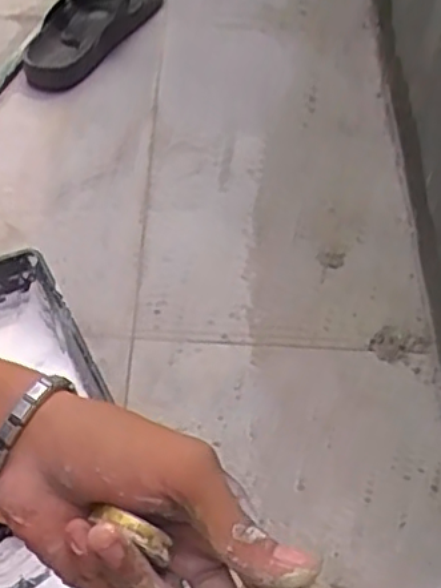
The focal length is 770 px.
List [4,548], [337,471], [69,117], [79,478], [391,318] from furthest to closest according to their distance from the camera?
[69,117] > [391,318] > [337,471] > [4,548] > [79,478]

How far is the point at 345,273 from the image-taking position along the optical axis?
89.1 centimetres

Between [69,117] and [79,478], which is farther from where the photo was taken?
[69,117]

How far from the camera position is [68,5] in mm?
1120

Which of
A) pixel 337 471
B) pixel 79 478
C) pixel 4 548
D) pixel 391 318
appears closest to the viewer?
pixel 79 478

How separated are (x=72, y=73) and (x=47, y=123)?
0.08 meters

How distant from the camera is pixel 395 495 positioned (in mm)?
703

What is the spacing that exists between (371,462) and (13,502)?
1.576 ft

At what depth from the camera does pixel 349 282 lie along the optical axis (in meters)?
0.88

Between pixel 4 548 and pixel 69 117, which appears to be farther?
pixel 69 117

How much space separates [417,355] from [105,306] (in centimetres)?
32.8

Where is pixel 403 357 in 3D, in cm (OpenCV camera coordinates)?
(18.5, 6.7, 80.6)

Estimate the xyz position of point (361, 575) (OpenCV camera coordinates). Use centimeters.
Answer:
(12.2, 24.1, 64.6)

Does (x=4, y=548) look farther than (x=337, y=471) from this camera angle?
No

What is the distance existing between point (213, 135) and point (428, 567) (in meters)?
0.60

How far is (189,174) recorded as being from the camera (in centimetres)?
98.8

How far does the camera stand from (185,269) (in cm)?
86.7

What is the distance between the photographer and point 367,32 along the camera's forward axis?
112.6cm

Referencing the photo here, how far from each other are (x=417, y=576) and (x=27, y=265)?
1.518 feet

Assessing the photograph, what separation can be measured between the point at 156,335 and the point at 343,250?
9.74 inches

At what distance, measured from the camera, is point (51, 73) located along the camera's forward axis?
1.05 m

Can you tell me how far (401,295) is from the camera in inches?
34.29

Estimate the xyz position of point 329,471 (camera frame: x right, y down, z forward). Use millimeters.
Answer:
(102, 167, 717)
